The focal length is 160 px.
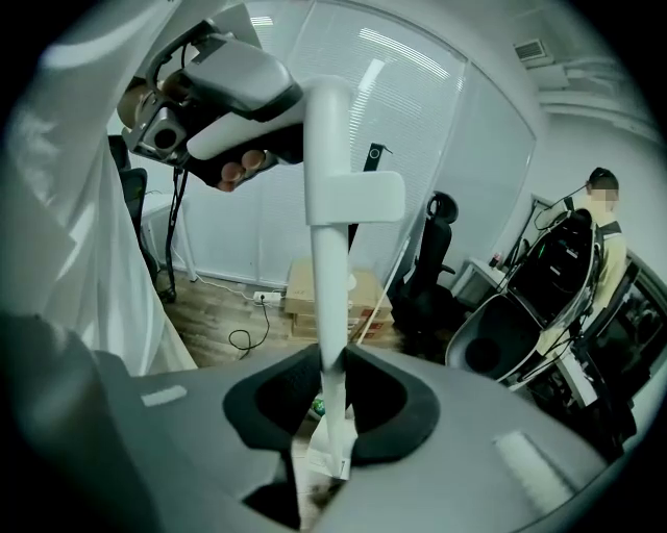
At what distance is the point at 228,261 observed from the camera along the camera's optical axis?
1.253 metres

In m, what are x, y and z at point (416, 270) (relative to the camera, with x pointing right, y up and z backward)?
(0.595, -0.017, -1.040)

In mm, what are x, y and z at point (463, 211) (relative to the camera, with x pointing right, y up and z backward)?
(1147, 491, -1107)

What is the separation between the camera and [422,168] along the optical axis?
93.6cm

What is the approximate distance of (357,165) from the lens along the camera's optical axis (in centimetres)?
94.1

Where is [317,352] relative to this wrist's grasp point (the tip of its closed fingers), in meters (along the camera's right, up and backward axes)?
(-0.003, -0.004, 0.007)

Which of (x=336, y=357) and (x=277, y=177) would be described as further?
(x=277, y=177)

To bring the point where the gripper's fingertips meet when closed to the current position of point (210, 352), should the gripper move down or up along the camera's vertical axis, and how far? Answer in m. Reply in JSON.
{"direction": "down", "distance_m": 0.491}

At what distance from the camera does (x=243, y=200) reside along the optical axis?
3.275 ft

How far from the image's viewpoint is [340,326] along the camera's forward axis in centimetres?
9.6

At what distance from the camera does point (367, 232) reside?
1.201m

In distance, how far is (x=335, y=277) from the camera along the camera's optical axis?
88 mm

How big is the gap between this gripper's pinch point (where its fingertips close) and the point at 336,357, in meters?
0.015

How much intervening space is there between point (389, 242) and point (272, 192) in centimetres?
97.3

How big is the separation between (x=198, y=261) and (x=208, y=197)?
0.637 meters

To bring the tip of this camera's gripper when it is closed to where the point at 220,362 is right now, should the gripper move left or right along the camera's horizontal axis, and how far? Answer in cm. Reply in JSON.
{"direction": "left", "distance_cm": 68.2}

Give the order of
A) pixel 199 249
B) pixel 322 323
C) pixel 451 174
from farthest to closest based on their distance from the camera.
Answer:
pixel 199 249 → pixel 451 174 → pixel 322 323

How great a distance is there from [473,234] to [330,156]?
183.2cm

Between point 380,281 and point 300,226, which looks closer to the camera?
point 300,226

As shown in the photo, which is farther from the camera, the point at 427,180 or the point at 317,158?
the point at 427,180

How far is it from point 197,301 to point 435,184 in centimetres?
208.2

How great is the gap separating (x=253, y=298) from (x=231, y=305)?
0.187m

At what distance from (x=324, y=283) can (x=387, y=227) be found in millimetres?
1222

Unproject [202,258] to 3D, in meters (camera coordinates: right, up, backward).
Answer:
(-1.179, 0.084, -1.207)

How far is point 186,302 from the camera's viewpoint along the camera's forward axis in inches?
39.32

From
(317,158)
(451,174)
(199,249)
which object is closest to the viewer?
(317,158)

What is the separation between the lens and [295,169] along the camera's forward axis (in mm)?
931
